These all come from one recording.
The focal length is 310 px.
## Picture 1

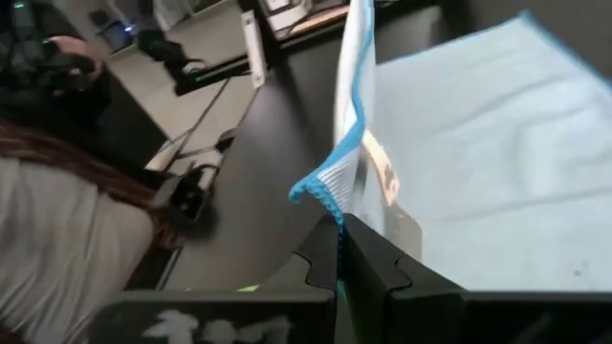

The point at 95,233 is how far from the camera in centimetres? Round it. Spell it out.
sixty-four centimetres
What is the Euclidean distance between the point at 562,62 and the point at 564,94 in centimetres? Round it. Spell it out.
six centimetres
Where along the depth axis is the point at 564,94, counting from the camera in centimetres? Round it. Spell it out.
twenty-eight centimetres
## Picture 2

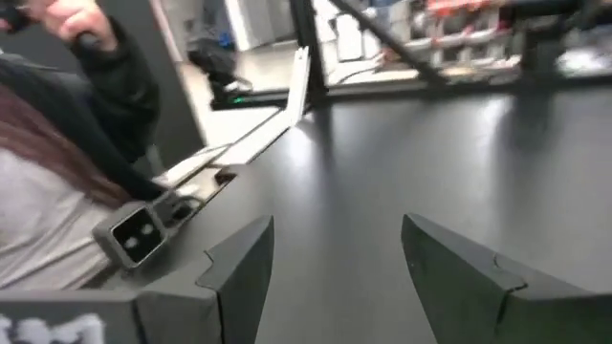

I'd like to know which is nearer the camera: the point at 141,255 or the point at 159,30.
the point at 141,255
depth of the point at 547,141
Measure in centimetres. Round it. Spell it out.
thirty-two centimetres
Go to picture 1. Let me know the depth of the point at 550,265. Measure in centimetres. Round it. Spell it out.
nineteen centimetres
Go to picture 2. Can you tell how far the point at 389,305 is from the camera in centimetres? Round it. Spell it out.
twenty centimetres
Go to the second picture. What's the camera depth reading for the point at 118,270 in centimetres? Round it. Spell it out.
twenty-nine centimetres
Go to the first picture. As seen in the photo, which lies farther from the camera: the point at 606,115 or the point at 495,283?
the point at 606,115
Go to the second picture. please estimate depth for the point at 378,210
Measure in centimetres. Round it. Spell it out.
twenty-eight centimetres
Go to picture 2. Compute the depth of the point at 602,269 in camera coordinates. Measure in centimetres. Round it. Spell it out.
nineteen centimetres
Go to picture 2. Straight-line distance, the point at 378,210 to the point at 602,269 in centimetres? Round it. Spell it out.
fifteen centimetres
